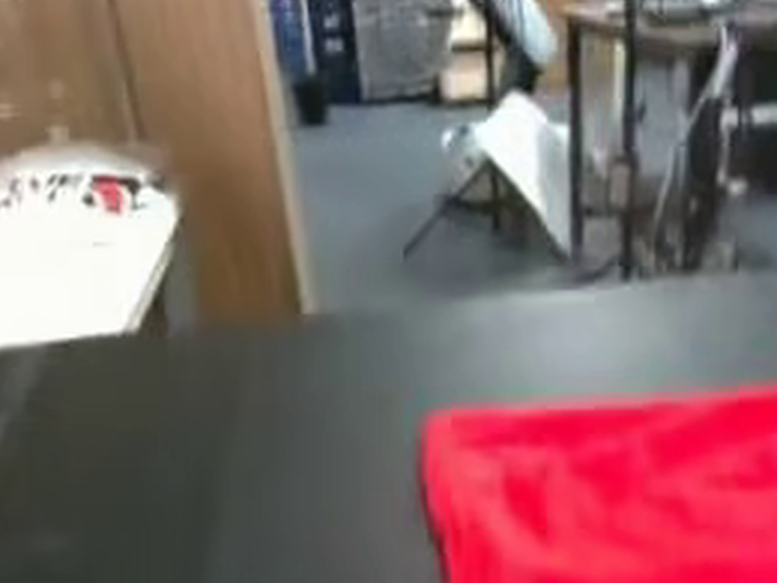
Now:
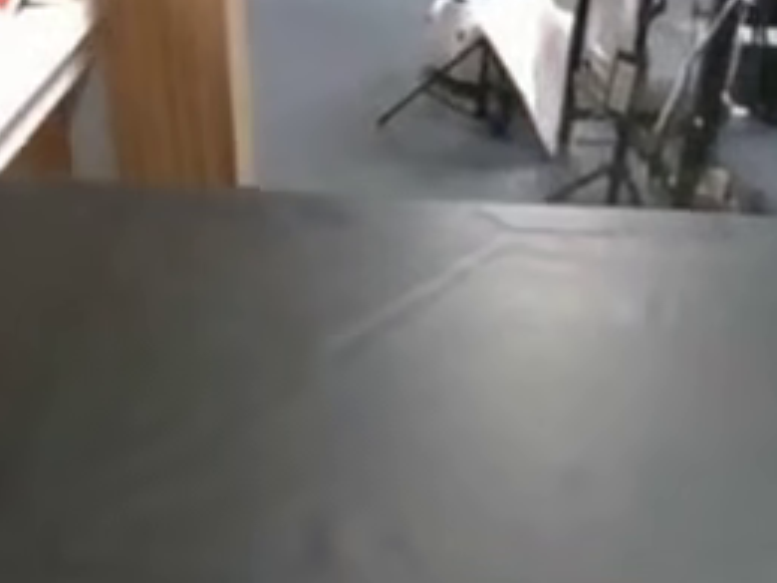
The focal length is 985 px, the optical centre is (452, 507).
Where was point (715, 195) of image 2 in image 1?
[723, 265]
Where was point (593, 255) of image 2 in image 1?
[578, 320]
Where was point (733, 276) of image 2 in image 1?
[681, 319]
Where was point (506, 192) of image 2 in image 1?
[533, 286]
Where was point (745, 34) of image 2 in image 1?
[731, 117]
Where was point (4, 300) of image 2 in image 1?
[183, 406]
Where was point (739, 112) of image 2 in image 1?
[737, 186]
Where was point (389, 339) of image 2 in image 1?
[441, 393]
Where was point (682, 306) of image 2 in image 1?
[644, 344]
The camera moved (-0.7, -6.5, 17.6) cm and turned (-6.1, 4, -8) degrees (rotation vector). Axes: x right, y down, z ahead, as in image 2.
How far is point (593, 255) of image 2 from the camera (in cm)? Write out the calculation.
In image 1: (578, 320)
Lens distortion: small
Corrected for the turn = (578, 320) rotated by (6.1, -4, 8) degrees = (544, 226)
Disparity in x = 544 - 593 = -49 px
Pixels from centre = 544 - 452 = 92 px
Depth = (focal length * move right - pixels from centre * move ahead) / disparity = (985 * (-0.7) - 92 * 17.6) / (-49) = (-689.5 - 1619.2) / (-49) = -2308.7 / (-49) = 47.1 cm
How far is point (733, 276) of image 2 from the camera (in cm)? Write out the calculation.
In image 1: (681, 319)
Lens distortion: small
Corrected for the turn = (681, 319) rotated by (6.1, -4, 8) degrees = (646, 241)
Disparity in x = 646 - 733 = -87 px
Pixels from centre = 646 - 452 = 194 px
Depth = (focal length * move right - pixels from centre * move ahead) / disparity = (985 * (-0.7) - 194 * 17.6) / (-87) = (-689.5 - 3414.4) / (-87) = -4103.9 / (-87) = 47.2 cm
